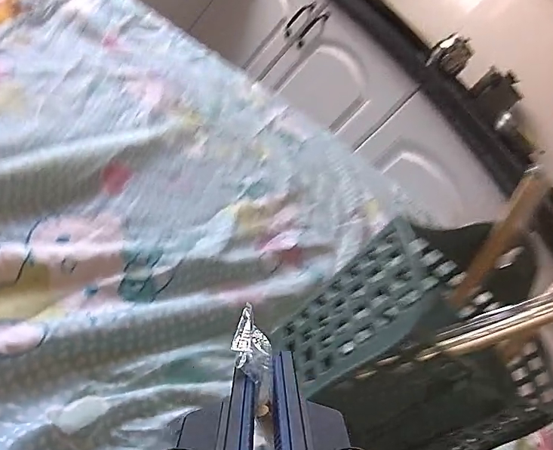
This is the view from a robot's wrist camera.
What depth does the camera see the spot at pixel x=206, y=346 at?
10.0in
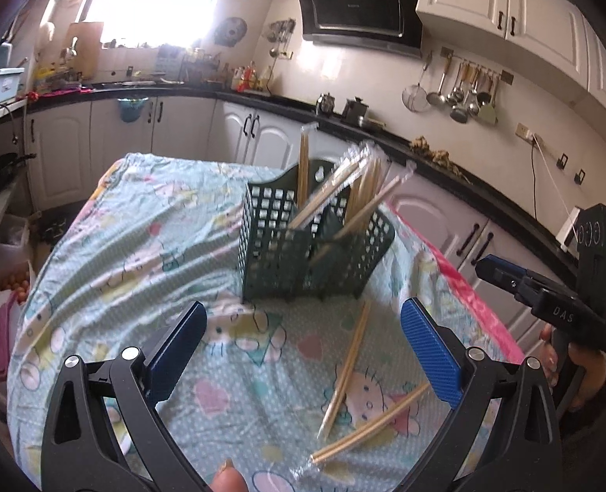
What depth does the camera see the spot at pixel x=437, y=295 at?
15.7in
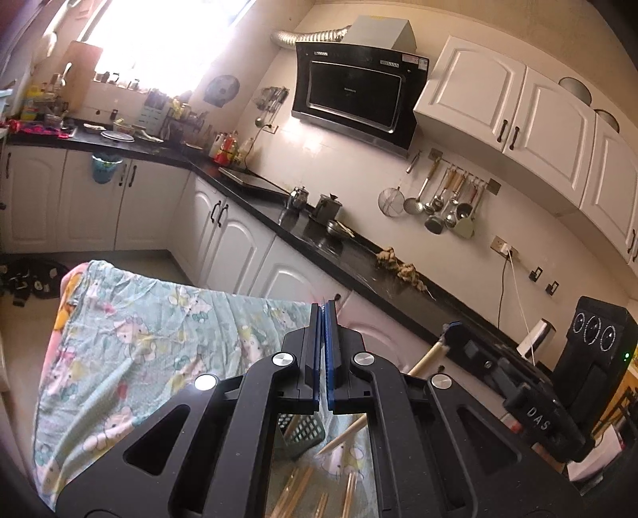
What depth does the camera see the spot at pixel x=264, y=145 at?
69.0in
